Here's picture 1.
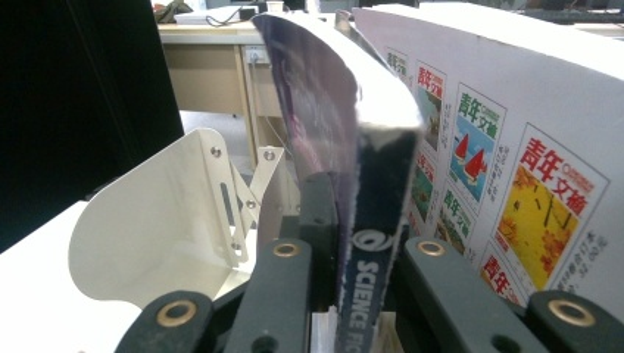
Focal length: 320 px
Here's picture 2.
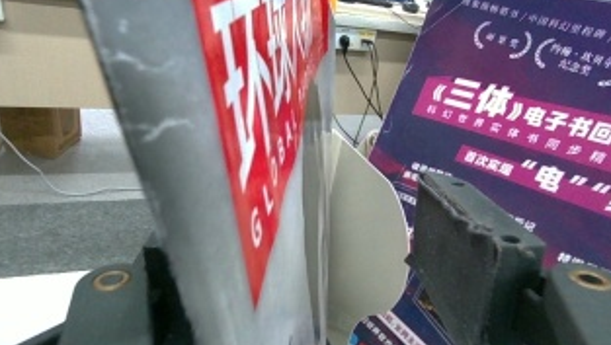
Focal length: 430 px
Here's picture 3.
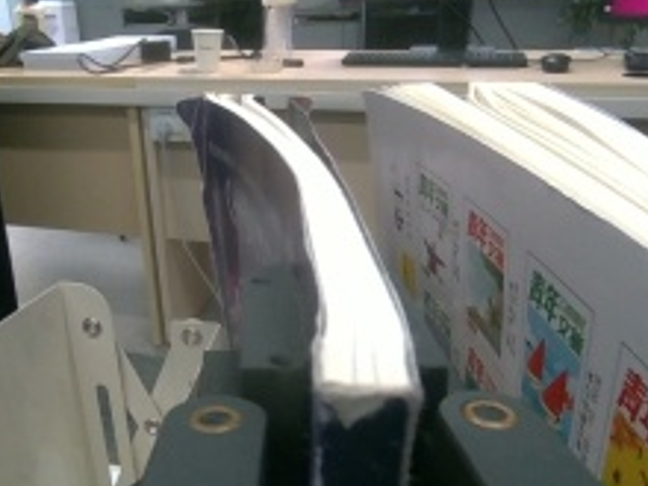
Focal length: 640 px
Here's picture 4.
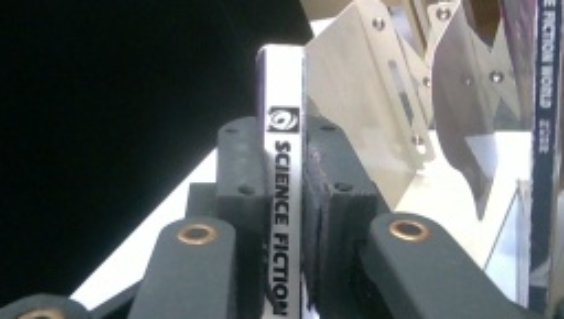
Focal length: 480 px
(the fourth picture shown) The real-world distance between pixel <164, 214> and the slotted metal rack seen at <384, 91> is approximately 0.296 m.
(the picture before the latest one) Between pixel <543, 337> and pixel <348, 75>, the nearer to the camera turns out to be pixel <543, 337>.
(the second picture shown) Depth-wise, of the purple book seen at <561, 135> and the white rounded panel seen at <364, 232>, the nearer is the purple book.
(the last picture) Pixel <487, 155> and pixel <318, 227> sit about 0.327 m from each other.
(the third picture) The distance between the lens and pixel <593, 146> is 0.136 m.
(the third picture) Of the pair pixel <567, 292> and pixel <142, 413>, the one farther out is pixel <142, 413>.
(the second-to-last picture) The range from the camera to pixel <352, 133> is 1.444 m.
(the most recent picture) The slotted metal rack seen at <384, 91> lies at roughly 0.403 m from the camera.
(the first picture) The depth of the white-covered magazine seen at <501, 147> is 0.083 m.
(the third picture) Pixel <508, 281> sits 0.135 m from the camera.
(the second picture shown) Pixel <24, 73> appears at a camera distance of 1.247 m.
